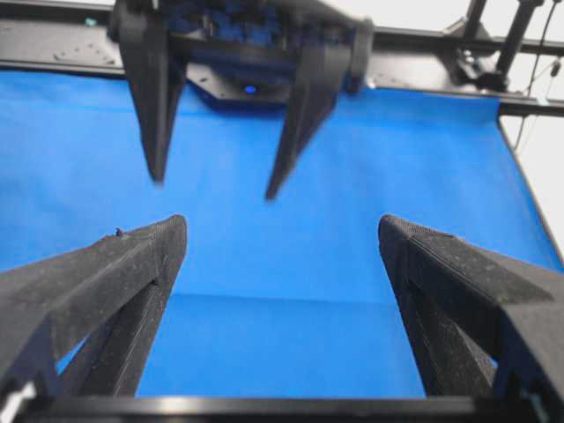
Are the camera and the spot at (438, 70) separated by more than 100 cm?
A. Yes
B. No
B
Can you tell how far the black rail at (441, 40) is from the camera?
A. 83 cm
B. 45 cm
A
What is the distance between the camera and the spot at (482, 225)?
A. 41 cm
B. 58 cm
B
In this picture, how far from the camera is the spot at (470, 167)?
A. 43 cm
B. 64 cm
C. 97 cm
B
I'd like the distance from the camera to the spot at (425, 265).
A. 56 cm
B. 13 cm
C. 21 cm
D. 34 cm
B
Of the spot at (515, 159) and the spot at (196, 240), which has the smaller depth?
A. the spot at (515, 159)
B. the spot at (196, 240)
B
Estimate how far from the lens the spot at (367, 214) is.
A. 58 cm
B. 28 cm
A
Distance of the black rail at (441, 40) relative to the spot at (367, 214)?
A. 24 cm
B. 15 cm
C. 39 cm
C
